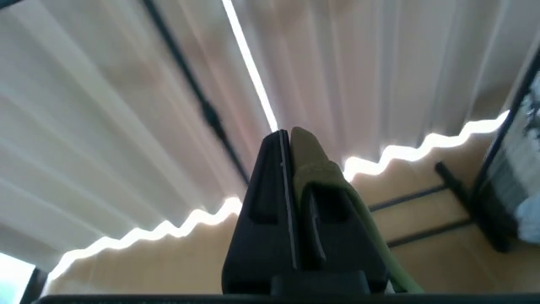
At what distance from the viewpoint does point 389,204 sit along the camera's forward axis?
115.7 cm

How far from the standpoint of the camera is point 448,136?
1.119 metres

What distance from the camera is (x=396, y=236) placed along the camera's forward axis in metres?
1.070

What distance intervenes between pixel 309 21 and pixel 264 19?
118mm

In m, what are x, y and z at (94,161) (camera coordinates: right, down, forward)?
(-0.605, 0.030, 0.958)

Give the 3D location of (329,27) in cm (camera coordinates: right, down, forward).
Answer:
(16.5, -33.2, 71.9)

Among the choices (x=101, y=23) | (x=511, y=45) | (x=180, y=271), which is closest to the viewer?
(x=101, y=23)

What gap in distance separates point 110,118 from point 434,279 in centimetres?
121.0

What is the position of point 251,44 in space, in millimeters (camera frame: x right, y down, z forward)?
(-42, -287, 721)

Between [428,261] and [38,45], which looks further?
[428,261]

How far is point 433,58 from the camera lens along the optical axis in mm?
838

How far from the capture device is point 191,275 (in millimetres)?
1218

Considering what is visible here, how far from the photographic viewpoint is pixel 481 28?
2.561ft

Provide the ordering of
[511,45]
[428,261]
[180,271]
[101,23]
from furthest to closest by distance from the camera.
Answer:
[180,271] > [428,261] > [511,45] > [101,23]

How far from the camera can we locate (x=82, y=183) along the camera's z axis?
3.401 feet

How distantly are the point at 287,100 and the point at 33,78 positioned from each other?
694mm

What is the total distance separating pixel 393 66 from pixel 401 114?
0.740 ft

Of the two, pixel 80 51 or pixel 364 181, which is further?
pixel 364 181

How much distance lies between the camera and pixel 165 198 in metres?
1.176

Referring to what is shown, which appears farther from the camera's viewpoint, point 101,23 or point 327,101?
point 327,101

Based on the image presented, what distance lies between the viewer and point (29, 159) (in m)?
0.911

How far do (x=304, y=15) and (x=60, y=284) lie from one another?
1.676m

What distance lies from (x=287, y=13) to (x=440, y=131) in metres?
0.806
